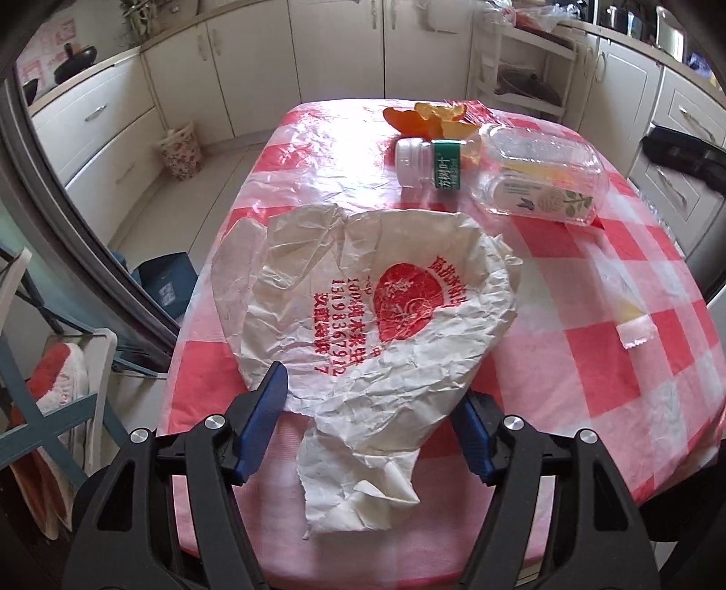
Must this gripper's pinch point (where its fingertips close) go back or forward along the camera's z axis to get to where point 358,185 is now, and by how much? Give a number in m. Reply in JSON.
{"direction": "forward", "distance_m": 0.080}

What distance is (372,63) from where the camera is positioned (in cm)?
86.2

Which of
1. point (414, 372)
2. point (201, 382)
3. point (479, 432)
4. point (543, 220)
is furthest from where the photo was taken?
point (543, 220)

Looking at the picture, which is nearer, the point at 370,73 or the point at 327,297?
the point at 327,297

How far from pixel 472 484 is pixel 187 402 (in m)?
0.14

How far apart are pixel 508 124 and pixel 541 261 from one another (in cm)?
27.3

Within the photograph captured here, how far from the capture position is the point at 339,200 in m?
0.20

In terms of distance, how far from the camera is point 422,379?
9.1 centimetres

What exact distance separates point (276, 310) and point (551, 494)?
165mm

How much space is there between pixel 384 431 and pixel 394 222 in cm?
9.9

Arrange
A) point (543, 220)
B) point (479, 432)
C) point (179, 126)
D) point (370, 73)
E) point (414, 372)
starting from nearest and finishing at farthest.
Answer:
point (479, 432)
point (414, 372)
point (543, 220)
point (370, 73)
point (179, 126)

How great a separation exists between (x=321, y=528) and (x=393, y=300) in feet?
0.35

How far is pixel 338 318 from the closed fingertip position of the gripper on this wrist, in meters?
0.03

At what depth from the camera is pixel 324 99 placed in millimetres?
1013

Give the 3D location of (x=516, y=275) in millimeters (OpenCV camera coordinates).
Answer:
(69, -9, 112)

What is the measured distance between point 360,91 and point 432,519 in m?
1.33

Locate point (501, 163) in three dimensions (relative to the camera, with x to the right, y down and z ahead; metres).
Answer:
(0.094, -0.089, 0.156)

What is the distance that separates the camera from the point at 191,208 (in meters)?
0.93

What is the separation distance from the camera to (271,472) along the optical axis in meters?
0.10

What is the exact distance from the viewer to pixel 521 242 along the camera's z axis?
0.17 m

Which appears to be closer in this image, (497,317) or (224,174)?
(497,317)

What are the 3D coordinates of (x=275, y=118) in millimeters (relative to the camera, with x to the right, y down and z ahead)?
(-401, -828, 1075)

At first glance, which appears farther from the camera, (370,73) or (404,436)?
(370,73)

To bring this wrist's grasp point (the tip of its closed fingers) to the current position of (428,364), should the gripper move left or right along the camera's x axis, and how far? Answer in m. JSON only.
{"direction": "right", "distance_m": 0.024}

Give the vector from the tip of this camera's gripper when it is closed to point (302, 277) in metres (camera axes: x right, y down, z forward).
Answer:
(-0.030, -0.045, 0.013)

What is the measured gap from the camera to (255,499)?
0.299 feet

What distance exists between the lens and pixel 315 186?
0.21 metres
